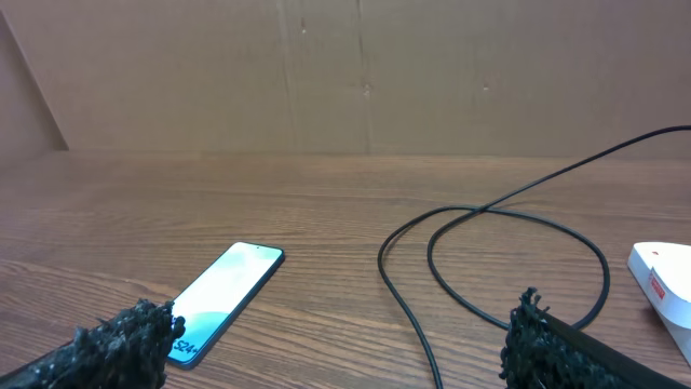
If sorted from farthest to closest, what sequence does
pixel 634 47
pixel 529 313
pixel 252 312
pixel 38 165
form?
1. pixel 38 165
2. pixel 634 47
3. pixel 252 312
4. pixel 529 313

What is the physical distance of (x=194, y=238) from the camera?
47.5 centimetres

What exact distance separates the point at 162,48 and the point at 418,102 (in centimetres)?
51.4

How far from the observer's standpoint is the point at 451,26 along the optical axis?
1.710 feet

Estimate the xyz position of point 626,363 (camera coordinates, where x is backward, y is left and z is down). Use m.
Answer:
(-0.062, -0.051, 0.031)

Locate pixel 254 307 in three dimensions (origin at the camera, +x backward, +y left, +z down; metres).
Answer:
(-0.351, 0.088, 0.115)

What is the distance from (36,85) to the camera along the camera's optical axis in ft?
2.796

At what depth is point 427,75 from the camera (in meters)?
0.564

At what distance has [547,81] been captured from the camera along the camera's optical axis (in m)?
0.515

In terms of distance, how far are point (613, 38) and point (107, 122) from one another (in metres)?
1.001

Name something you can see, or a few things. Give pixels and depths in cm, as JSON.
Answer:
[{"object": "charger", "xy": [529, 216], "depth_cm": 42.3}, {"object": "phone", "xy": [221, 294], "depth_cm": 36.0}, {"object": "socket", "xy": [664, 276], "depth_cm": 25.9}]

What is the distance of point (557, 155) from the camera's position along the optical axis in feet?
1.833

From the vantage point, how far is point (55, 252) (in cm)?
48.4

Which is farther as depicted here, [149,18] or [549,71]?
[149,18]

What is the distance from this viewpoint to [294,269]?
0.393 meters

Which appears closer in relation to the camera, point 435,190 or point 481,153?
point 435,190

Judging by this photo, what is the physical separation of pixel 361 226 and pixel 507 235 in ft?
0.573

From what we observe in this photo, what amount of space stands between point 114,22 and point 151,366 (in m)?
0.831
